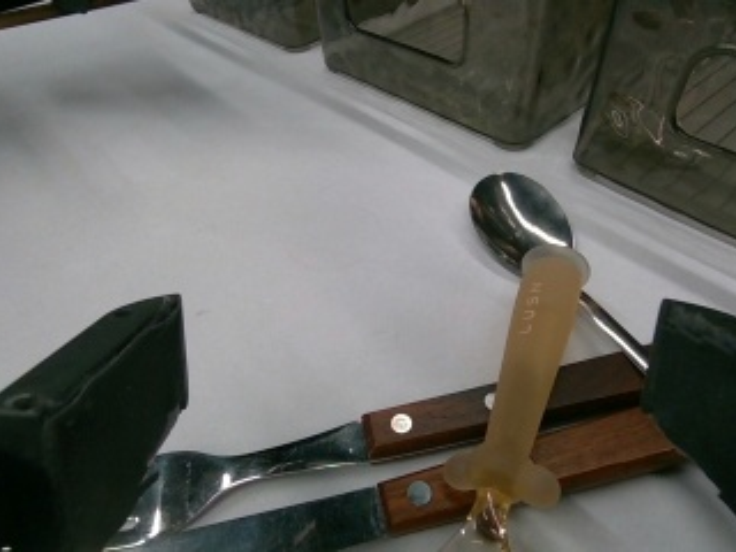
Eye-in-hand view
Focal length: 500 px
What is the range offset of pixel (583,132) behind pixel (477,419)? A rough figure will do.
7 cm
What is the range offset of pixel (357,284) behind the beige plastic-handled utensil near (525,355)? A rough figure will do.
5 cm
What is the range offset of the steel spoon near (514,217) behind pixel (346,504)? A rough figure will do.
6 cm
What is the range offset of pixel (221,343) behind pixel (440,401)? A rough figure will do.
3 cm
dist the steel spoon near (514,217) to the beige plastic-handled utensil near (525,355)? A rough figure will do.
6 cm
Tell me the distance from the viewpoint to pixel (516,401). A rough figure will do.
13 cm
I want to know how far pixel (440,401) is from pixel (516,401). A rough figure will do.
2 cm
